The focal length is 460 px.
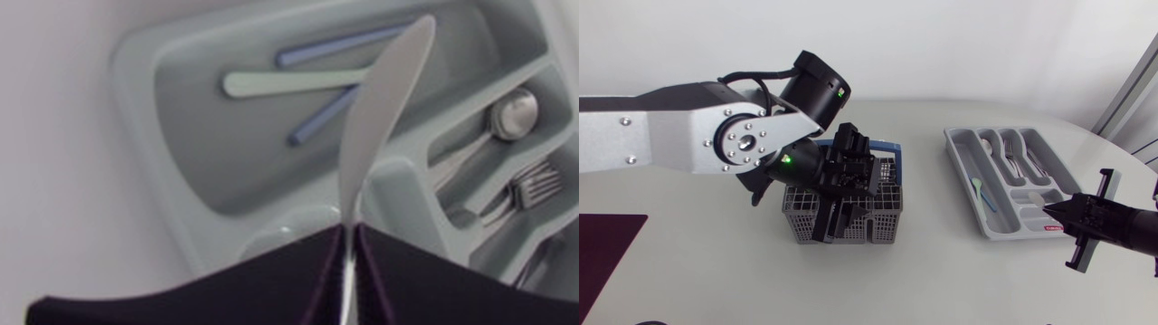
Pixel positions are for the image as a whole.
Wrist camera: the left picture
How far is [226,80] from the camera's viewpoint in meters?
0.216

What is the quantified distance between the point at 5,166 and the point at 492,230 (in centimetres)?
31.5

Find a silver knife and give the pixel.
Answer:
(377, 109)

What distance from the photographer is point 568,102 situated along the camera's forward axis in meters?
0.348

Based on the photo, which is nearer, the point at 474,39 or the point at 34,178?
the point at 34,178

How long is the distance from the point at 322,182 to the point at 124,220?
0.285 ft

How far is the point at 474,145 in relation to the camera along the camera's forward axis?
326 mm

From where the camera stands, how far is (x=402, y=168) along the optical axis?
22.5 cm

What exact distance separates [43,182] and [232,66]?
108 millimetres

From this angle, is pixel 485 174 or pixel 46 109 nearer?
pixel 46 109

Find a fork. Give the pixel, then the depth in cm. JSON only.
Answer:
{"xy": [530, 188], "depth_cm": 35.4}

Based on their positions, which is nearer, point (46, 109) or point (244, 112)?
point (46, 109)

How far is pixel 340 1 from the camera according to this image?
21.6cm

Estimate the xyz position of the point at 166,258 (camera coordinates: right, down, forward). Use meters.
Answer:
(-0.054, 0.042, 0.191)

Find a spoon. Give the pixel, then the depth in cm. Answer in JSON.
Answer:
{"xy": [512, 114], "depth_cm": 34.8}

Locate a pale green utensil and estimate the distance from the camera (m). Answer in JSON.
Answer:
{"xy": [274, 82], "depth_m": 0.233}

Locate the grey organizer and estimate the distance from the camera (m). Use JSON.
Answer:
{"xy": [142, 122], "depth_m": 0.163}

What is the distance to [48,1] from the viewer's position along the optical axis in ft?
0.578

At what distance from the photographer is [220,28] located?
0.182m

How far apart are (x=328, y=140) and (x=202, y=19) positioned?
10.2 centimetres

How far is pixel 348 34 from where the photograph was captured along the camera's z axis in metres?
0.274

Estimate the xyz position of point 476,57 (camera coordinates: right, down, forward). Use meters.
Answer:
(0.162, -0.091, 0.364)
